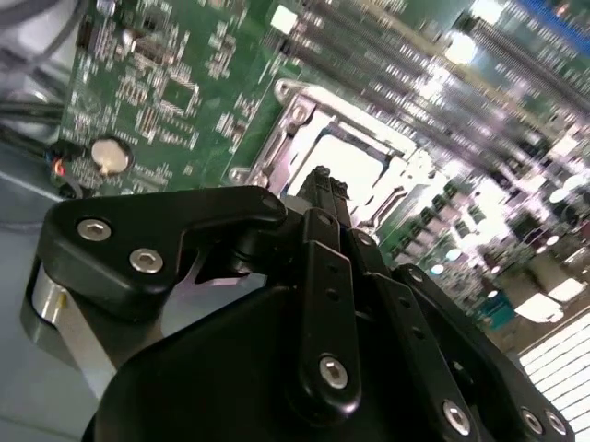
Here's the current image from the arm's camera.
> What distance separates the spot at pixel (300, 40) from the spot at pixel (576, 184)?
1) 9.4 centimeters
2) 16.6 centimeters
2
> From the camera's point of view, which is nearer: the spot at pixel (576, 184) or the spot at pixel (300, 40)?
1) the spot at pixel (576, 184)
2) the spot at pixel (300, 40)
2
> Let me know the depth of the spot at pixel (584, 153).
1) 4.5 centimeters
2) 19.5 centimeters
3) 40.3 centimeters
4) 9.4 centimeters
2
